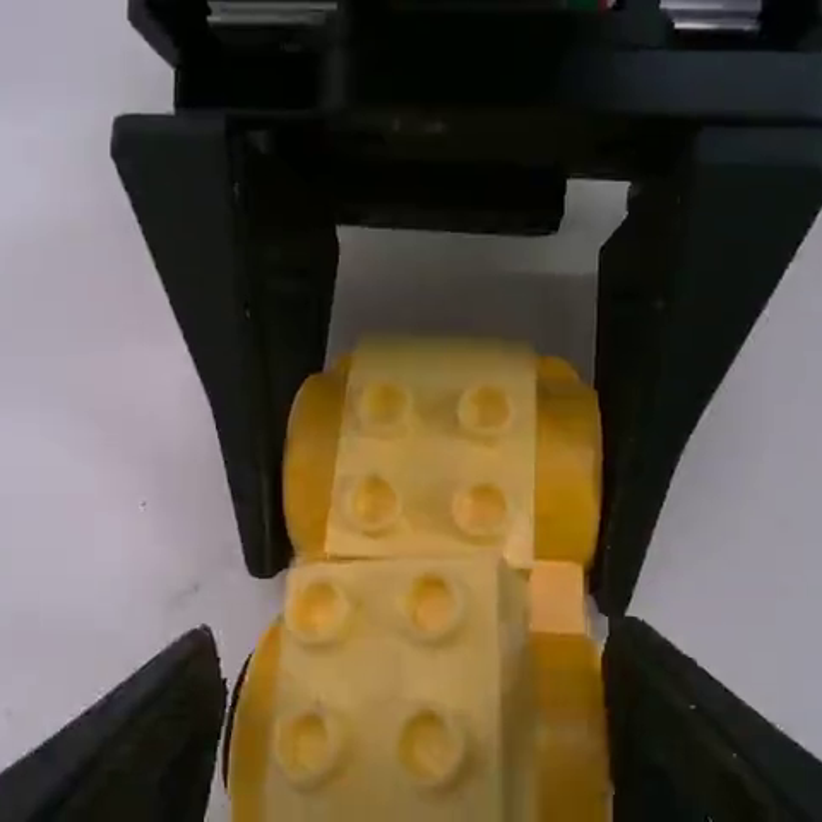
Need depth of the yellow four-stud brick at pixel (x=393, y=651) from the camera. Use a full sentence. The distance from the camera to the yellow four-stud brick at pixel (x=393, y=651) is 88 mm.
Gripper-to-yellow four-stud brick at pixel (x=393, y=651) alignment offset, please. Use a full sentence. To aim the arm at the yellow four-stud brick at pixel (x=393, y=651), jog it 3 mm left and 7 mm up.
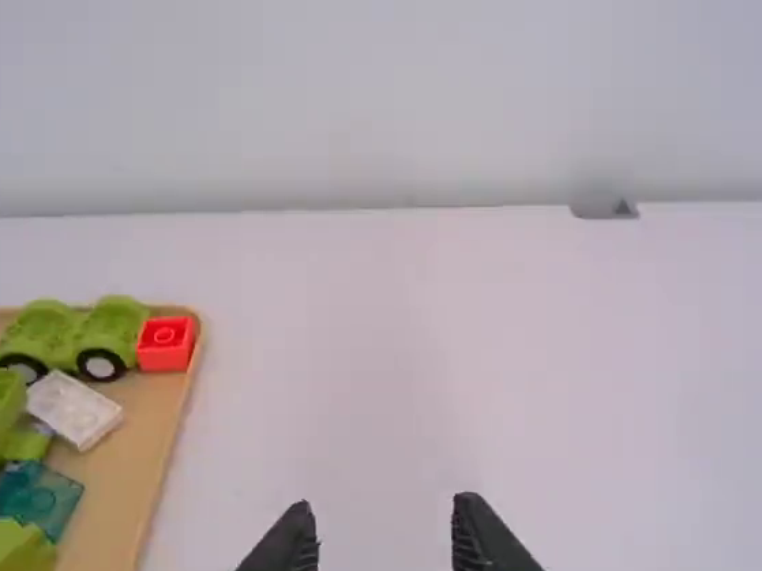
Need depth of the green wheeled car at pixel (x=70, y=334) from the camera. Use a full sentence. The distance from the camera to the green wheeled car at pixel (x=70, y=334) is 354 mm.
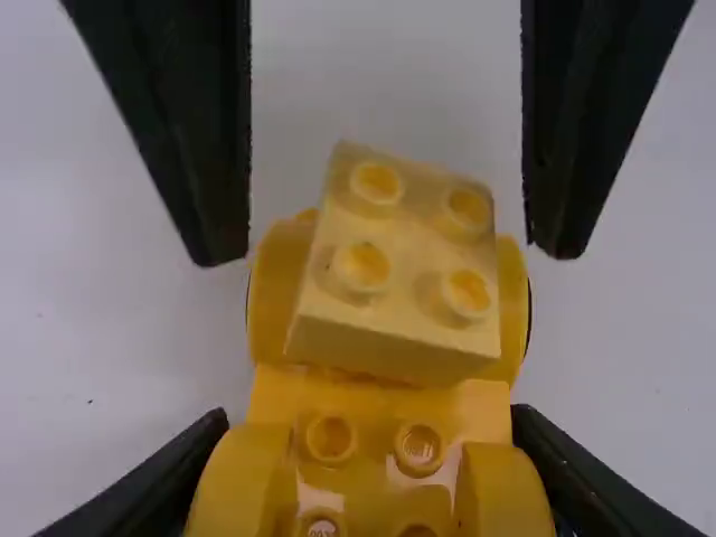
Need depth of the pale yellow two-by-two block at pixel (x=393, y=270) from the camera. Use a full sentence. The distance from the camera to the pale yellow two-by-two block at pixel (x=393, y=270) is 68 mm.
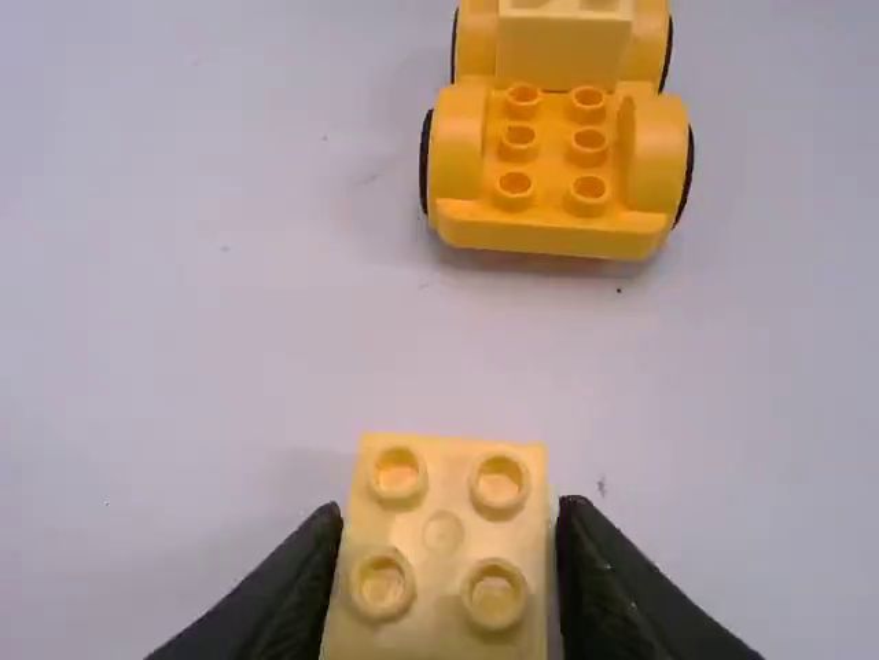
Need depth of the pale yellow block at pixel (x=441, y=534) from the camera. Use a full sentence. The distance from the camera to the pale yellow block at pixel (x=441, y=534) is 78 mm.
